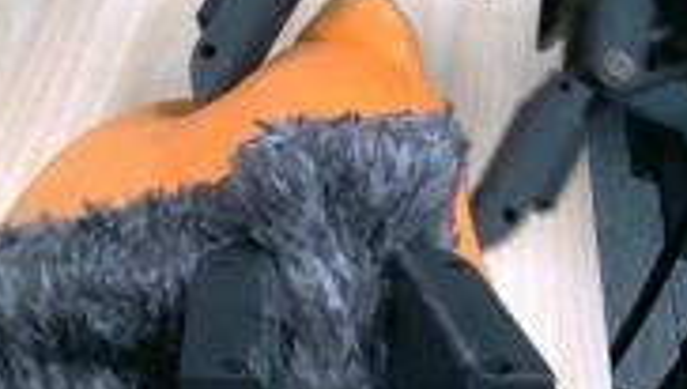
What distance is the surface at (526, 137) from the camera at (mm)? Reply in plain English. The range from the camera to the surface at (526, 137) is 164 mm.
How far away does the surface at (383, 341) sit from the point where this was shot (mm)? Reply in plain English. The photo places the surface at (383, 341) at a depth of 98 mm.
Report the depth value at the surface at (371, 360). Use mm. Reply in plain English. The depth at the surface at (371, 360) is 96 mm.
